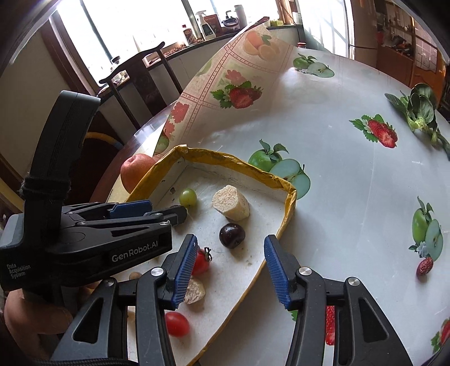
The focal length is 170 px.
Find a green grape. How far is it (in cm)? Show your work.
Location: (188, 197)
Edges: (188, 188), (188, 207)
Size in pixels = 207 - 188 = 19 px
Physical size ≈ 2.6 cm
Depth = focal length · physical size / size in pixels = 170 · 2.6 / 19 = 23.3 cm
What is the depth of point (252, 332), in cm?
13.7
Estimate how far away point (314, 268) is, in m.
0.16
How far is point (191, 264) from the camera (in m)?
0.10
